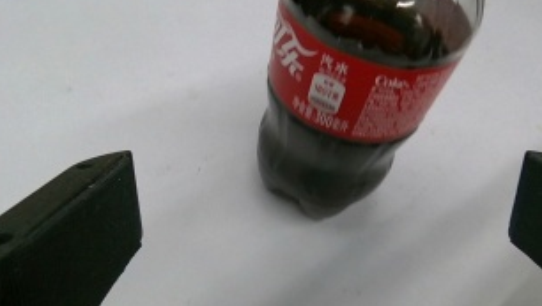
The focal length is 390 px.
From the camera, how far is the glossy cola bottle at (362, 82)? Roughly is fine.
It's about 11 centimeters away.

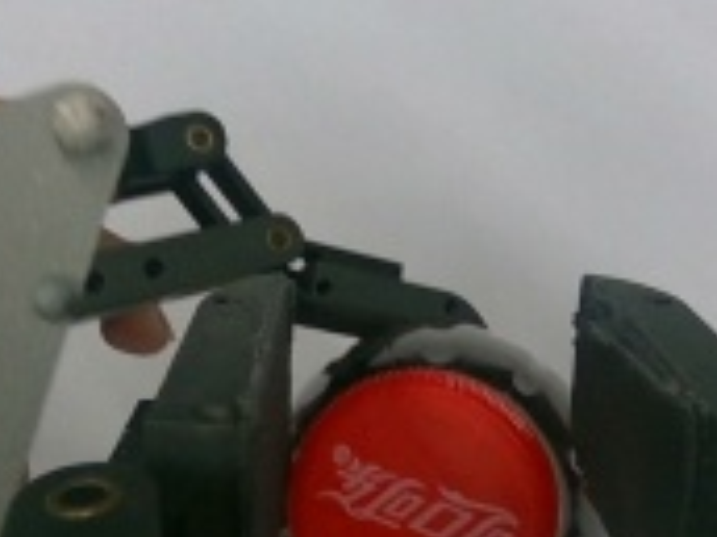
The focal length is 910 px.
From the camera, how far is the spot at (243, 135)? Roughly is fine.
It's about 32 centimeters away.

